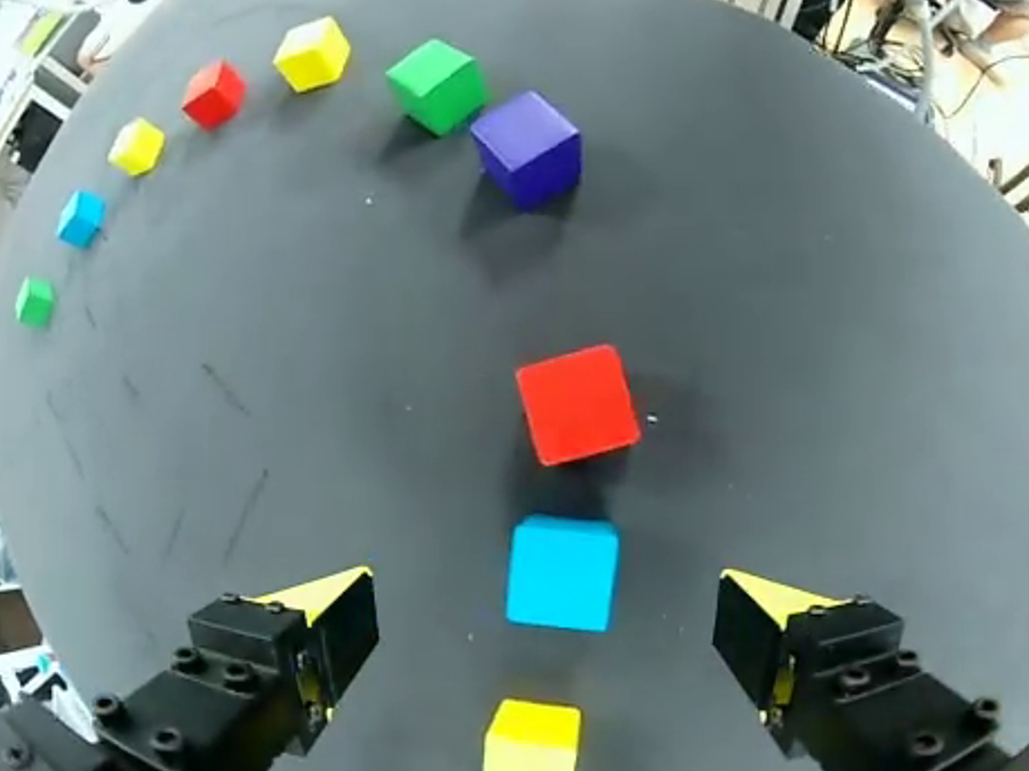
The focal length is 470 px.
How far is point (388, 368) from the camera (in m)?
0.176
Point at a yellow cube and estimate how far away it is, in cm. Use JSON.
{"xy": [532, 754], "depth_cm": 12.3}
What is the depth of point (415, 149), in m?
0.188
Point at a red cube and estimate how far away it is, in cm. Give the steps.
Location: (581, 406)
Edge pixels: (527, 419), (628, 391)
Apparent size = √((628 − 527)² + (419 − 391)²) = 105 px
Real size ≈ 3.0 cm
Distance = focal length × real size / apparent size = 470 × 3.0 / 105 = 13.4 cm
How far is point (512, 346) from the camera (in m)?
0.171
